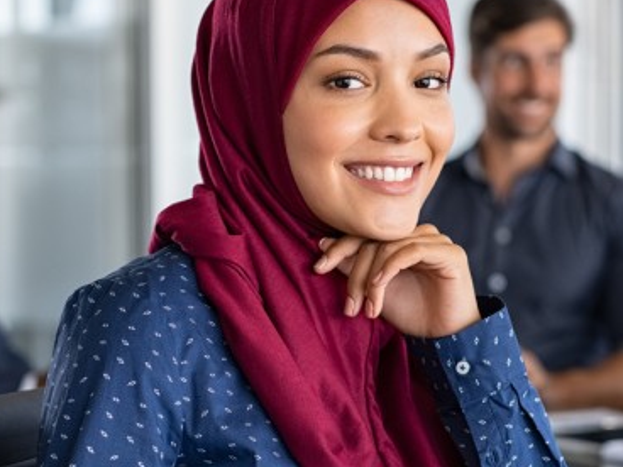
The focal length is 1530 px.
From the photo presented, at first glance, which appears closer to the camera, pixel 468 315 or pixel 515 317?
pixel 468 315

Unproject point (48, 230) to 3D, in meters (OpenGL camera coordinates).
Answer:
(-0.87, 0.01, -5.09)

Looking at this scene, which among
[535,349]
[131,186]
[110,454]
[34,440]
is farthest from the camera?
[131,186]

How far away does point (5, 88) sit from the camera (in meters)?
5.19

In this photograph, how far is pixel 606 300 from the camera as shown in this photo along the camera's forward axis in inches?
131

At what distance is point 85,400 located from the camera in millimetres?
1119

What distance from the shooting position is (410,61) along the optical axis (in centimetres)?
120

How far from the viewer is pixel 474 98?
4.92 m

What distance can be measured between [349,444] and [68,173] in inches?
152

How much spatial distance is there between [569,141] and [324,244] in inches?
163

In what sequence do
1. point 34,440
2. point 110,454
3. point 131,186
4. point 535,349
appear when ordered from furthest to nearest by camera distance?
point 131,186 > point 535,349 > point 34,440 > point 110,454

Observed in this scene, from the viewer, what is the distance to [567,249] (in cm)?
332

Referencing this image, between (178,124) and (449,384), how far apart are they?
307 centimetres

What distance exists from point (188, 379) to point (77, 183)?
382 centimetres

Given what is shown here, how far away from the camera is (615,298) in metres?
3.30

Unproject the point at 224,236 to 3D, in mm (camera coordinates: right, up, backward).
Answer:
(-68, -2, -1197)

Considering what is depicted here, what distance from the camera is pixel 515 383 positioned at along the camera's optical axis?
1238mm

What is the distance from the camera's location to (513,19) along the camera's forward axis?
3366 millimetres

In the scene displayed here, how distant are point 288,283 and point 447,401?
0.16 m

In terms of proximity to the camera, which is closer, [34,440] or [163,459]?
[163,459]

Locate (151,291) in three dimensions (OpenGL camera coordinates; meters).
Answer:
(-0.12, -0.04, -1.16)

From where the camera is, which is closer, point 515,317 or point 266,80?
point 266,80

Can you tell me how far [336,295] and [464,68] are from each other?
3961 mm
